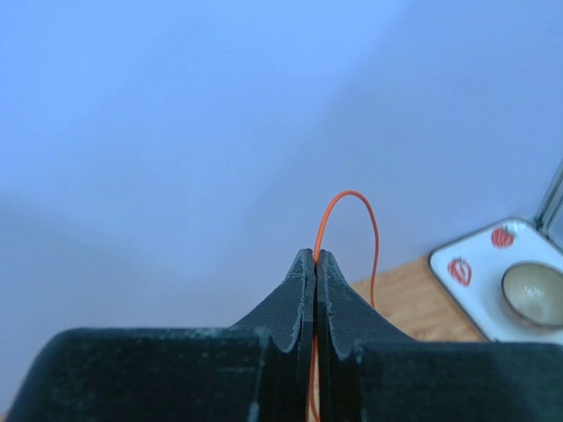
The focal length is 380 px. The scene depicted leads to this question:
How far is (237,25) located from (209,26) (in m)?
0.028

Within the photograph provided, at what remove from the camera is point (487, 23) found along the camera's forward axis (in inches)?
18.00

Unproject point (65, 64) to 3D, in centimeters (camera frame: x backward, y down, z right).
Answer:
(-35.5, -13.0, -19.0)

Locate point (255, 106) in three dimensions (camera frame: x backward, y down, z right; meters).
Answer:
(-0.437, -0.119, -0.028)

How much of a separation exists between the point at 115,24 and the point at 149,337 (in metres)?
0.381

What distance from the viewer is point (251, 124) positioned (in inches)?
17.79

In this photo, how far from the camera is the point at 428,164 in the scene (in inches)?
23.39

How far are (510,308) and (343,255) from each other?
0.295 m

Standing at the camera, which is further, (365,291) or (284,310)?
(365,291)

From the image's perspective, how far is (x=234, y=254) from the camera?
0.589 metres

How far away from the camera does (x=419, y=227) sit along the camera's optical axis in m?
0.701

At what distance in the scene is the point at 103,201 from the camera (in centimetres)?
45.9

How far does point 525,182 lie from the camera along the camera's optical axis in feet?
2.365

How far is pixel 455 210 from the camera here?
703mm

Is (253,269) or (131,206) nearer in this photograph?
(131,206)

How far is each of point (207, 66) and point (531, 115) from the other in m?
0.529

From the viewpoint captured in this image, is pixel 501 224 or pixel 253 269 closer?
pixel 253 269
